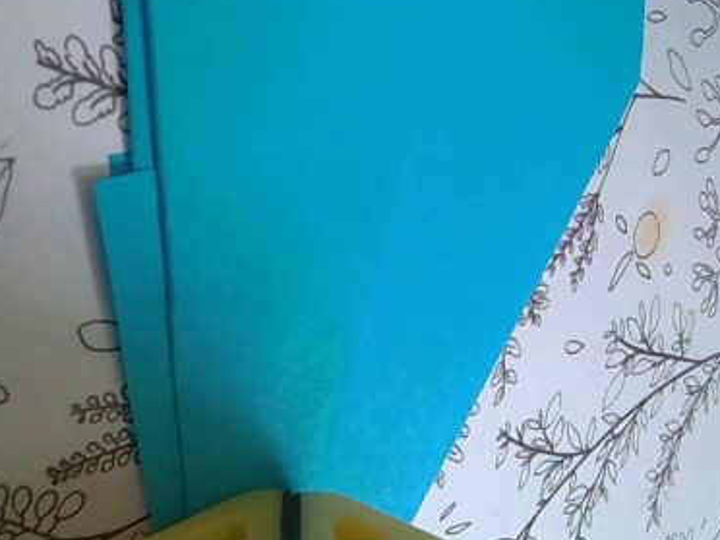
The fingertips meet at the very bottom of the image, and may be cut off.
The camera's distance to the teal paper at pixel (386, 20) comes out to 9.1 centimeters.
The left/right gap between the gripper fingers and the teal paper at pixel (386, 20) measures 1.2 centimeters to the right.
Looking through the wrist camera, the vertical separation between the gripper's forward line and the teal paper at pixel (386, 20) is 5.8 centimeters up.
